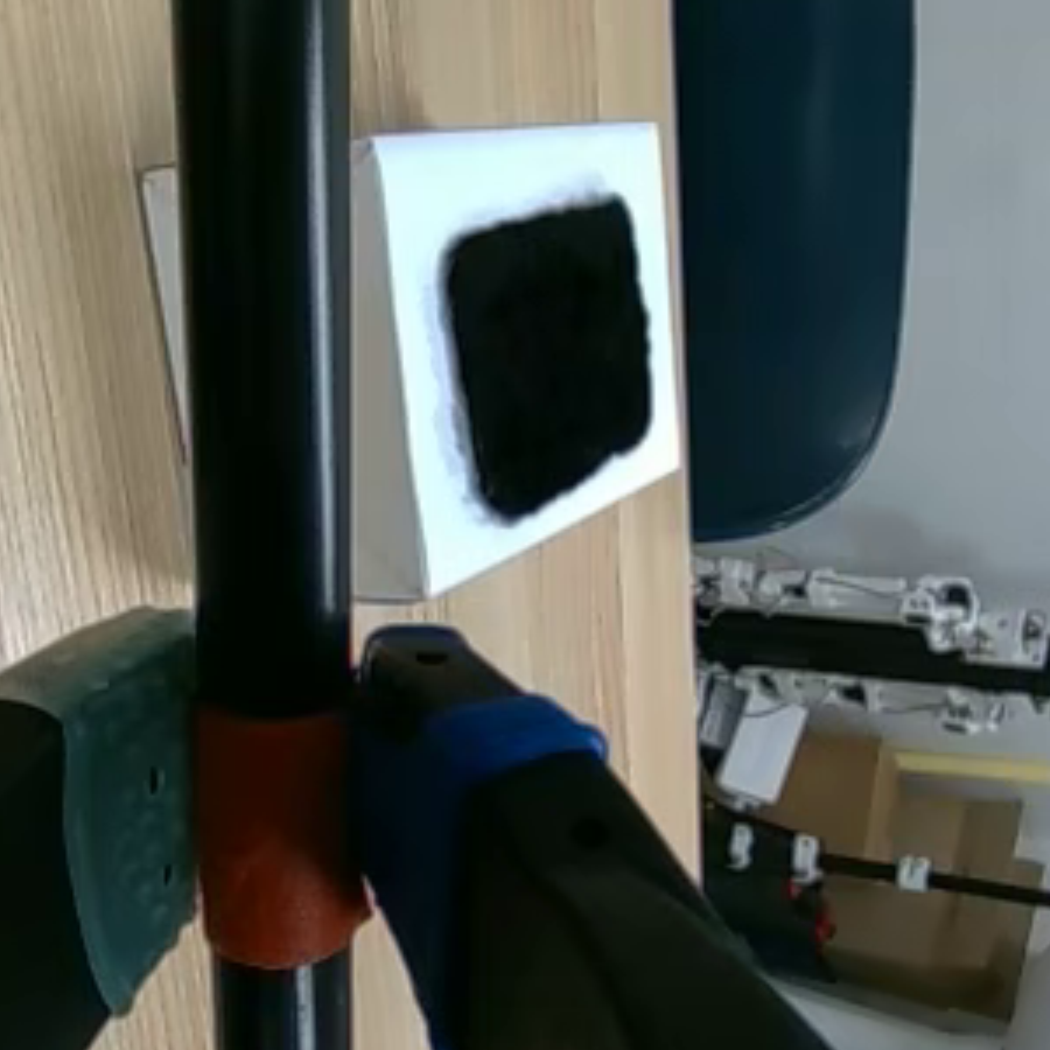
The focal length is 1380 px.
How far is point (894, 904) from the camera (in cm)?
226.1
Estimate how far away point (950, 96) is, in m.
1.50
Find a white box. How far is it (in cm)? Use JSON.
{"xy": [425, 187], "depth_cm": 33.0}
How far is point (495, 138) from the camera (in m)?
0.35
